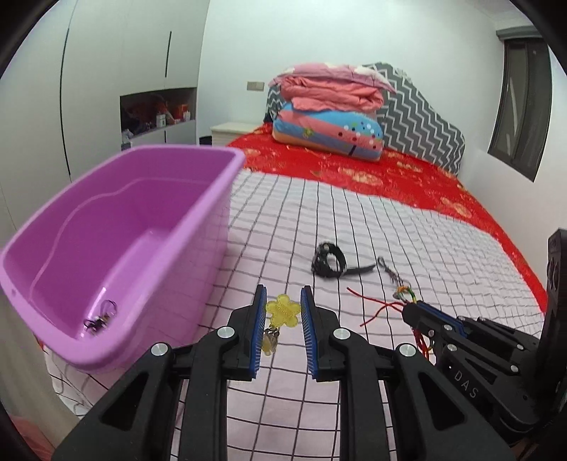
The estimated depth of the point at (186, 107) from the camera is 187.8 centimeters.
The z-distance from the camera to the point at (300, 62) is 148.6 centimeters.
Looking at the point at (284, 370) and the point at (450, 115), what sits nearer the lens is the point at (284, 370).
